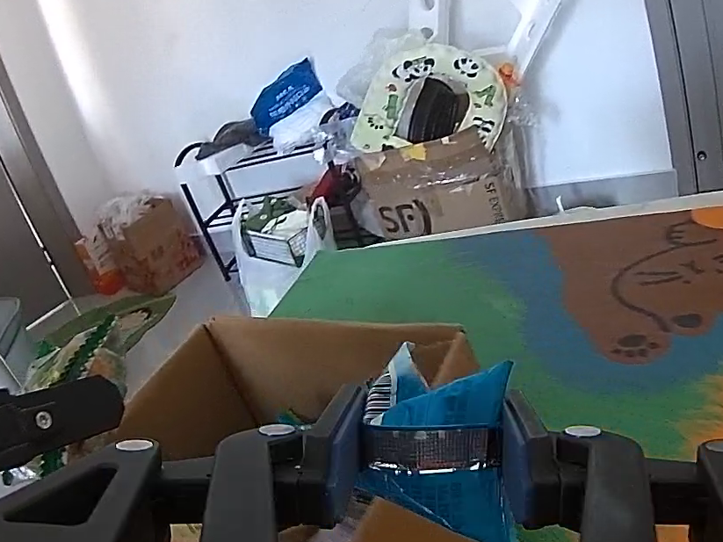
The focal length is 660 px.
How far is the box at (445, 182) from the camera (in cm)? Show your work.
True size ≈ 42.6 cm
Opposite edges: (368, 197), (517, 170)
Apparent size = √((517 - 368)² + (197 - 170)²) = 151 px
Distance from the camera = focal length × true size / apparent size = 660 × 42.6 / 151 = 186.2 cm
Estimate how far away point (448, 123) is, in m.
1.734
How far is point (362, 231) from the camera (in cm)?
213.4
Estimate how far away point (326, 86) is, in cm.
207.0
